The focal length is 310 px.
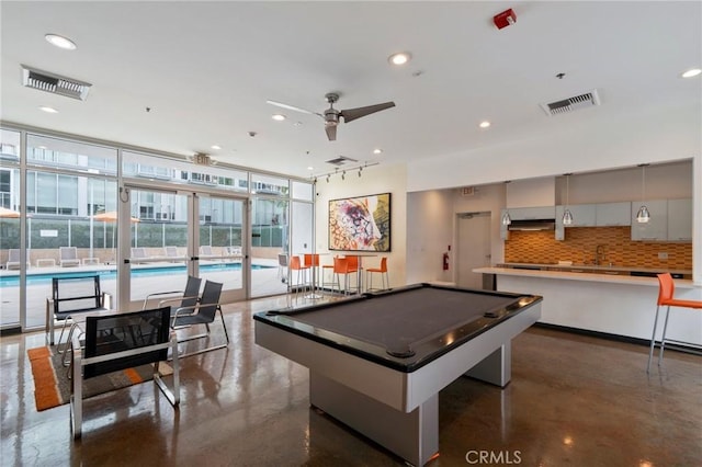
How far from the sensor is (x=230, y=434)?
2.34 meters

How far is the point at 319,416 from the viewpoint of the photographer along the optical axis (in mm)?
2572

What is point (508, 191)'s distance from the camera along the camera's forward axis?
21.0 ft

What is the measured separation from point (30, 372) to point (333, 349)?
383 centimetres

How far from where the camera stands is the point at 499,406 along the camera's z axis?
2.71 m

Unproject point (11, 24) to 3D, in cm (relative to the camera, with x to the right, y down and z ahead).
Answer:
(-267, -164, 244)

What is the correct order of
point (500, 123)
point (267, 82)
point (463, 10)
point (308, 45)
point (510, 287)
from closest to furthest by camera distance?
point (463, 10) < point (308, 45) < point (267, 82) < point (500, 123) < point (510, 287)

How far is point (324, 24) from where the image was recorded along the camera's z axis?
7.97ft

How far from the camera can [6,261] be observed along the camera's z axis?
460 cm

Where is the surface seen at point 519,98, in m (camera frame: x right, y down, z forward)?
(1.99, -1.60, 3.67)

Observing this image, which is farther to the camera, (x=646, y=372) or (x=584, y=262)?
(x=584, y=262)

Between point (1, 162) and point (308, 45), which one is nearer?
point (308, 45)

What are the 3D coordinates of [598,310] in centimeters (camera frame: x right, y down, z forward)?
(369, 115, 463)

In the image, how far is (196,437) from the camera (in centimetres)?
230

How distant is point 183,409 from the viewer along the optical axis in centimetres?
268

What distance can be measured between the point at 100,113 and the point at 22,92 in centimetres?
73

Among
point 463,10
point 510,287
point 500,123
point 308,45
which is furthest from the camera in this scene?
point 510,287

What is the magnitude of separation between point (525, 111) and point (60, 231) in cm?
727

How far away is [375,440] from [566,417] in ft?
5.35

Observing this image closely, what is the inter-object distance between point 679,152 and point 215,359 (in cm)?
633

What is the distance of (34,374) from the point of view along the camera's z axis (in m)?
3.31

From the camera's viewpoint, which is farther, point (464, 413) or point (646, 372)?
point (646, 372)

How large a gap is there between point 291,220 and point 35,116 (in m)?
5.04
